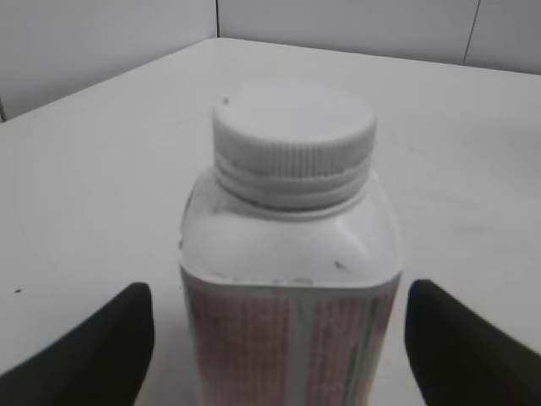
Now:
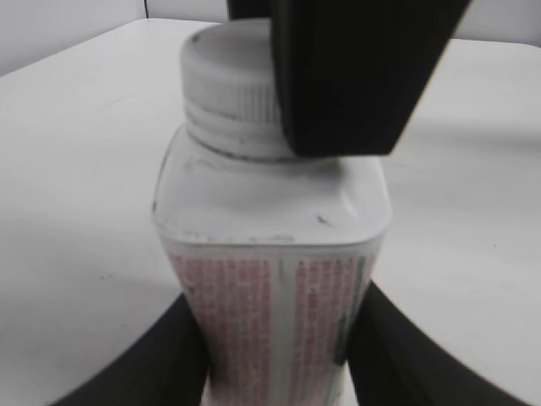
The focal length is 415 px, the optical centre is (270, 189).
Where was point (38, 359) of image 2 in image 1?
hidden
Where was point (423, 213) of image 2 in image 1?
[491, 259]
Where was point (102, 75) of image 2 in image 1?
[175, 92]
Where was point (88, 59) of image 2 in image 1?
[162, 76]
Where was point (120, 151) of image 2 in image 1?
[190, 169]
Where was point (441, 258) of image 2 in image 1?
[509, 310]
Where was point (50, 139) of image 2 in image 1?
[127, 152]
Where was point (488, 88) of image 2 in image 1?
out of view
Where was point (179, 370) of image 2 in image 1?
on the gripper
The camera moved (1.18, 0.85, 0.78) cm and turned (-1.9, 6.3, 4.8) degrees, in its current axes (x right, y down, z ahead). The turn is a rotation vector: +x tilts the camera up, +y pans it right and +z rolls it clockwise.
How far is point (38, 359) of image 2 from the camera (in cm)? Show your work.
Match in image 1: hidden, so can't triangulate
Depth by eye ~ 17.0 cm
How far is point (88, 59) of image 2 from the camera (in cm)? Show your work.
Match in image 1: (162, 76)
Lens distortion: small
Corrected for the turn = (162, 76) rotated by (1.9, -6.3, -4.8) degrees = (100, 68)
Shift in x = 100 - 88 = 12 px
Pixels from centre = 100 - 270 = -170 px
Depth = (focal length * move right - pixels from centre * move ahead) / shift = (415 * 1.18 - (-170) * 0.78) / 12 = (489.7 - (-132.6)) / 12 = 622.3 / 12 = 51.9 cm
